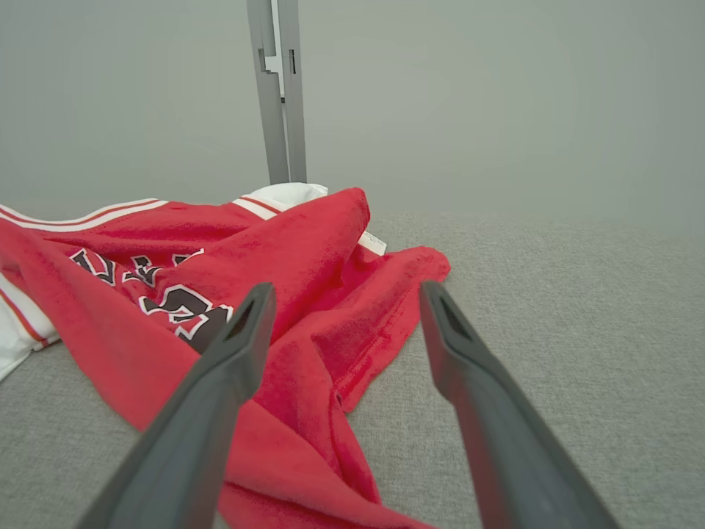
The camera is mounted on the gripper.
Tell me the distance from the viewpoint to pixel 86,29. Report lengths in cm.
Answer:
57.6 cm.
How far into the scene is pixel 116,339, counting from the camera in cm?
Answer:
19.1 cm.
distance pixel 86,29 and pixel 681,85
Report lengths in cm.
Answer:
97.4 cm.
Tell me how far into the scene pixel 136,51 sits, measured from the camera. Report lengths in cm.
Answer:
59.4 cm.
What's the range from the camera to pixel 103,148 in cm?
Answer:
69.2 cm.
